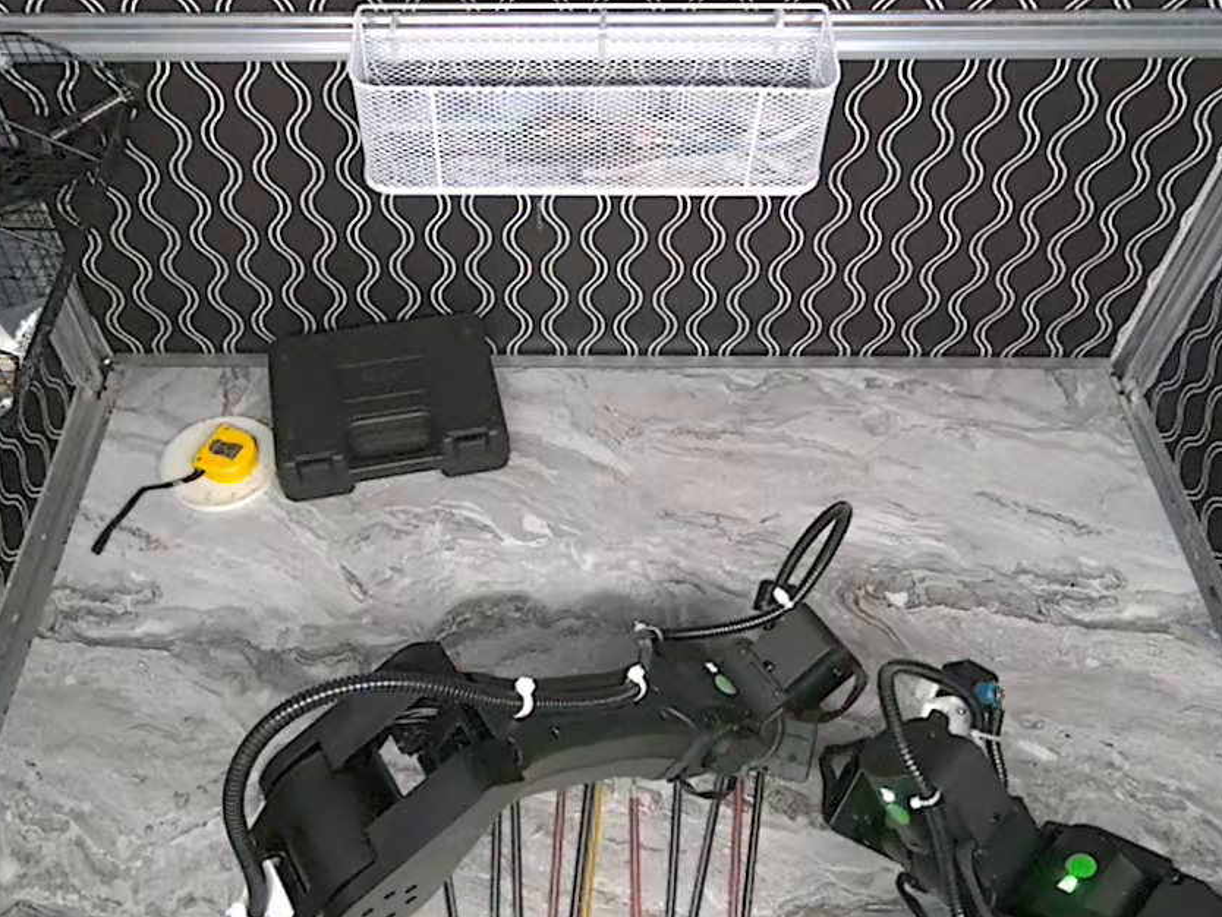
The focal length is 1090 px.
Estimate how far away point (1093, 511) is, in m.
1.105
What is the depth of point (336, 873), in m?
0.520
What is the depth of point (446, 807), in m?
0.512
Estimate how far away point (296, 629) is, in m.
1.019
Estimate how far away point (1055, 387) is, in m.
1.214
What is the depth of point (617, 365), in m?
1.242
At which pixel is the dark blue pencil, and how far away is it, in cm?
(580, 856), 87.9 cm
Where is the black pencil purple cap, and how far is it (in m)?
(752, 790), 0.917 m
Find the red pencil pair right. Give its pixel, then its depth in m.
(740, 802), 0.912 m
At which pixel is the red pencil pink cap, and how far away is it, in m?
(561, 800), 0.910 m
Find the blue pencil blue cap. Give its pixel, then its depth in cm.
(676, 826), 89.7 cm
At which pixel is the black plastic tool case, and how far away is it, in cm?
(347, 403), 111.8 cm
